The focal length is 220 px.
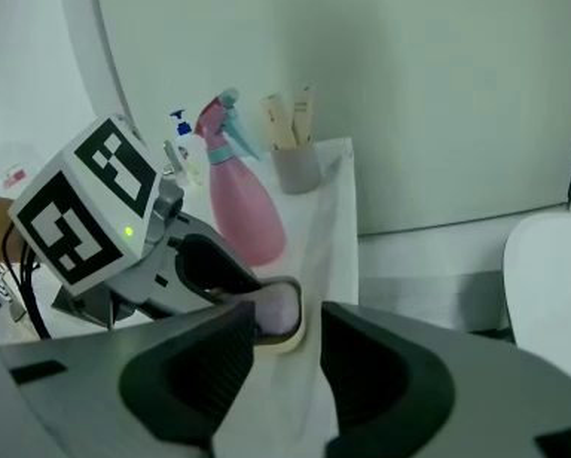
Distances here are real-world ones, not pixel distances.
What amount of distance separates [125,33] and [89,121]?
34.1 centimetres

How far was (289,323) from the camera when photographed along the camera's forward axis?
7.35 inches

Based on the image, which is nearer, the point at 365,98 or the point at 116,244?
the point at 116,244

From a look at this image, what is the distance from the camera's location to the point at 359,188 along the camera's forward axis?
2.168ft

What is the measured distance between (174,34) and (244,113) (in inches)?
13.53

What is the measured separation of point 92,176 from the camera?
0.293 feet

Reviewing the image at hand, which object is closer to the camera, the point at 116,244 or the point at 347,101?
the point at 116,244

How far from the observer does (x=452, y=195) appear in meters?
0.604

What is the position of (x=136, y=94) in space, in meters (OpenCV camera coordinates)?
(-0.554, -0.471, 0.633)

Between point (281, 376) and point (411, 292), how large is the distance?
2.077 ft

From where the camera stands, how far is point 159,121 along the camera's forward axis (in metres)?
0.680

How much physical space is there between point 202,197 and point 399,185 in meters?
0.556

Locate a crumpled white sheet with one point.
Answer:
(280, 415)

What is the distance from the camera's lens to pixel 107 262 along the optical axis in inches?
3.89

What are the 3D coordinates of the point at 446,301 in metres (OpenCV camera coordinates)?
(0.524, 0.254, 0.649)

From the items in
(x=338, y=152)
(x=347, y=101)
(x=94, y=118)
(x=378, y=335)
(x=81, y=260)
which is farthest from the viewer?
(x=94, y=118)

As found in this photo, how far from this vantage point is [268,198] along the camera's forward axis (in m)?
0.273

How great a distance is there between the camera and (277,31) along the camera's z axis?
434 mm
